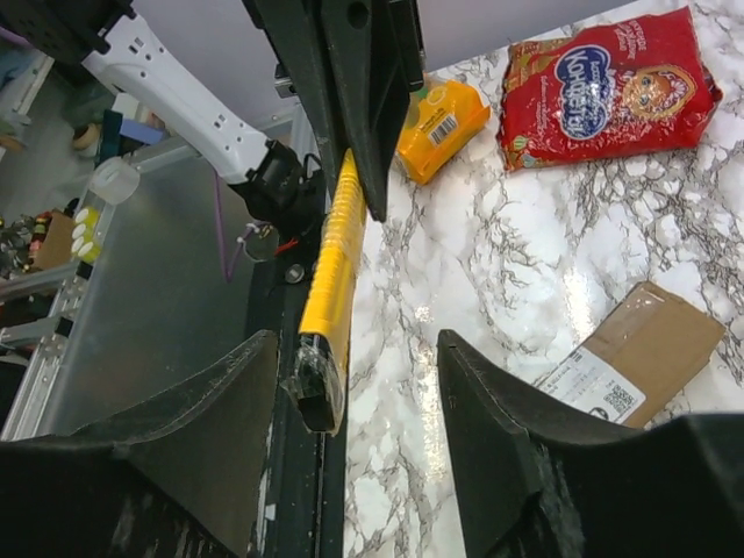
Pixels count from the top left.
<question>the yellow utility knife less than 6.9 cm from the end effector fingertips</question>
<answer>Yes.</answer>
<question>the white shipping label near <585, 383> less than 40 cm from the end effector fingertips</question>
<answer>Yes.</answer>
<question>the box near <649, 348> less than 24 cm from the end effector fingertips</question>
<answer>No.</answer>
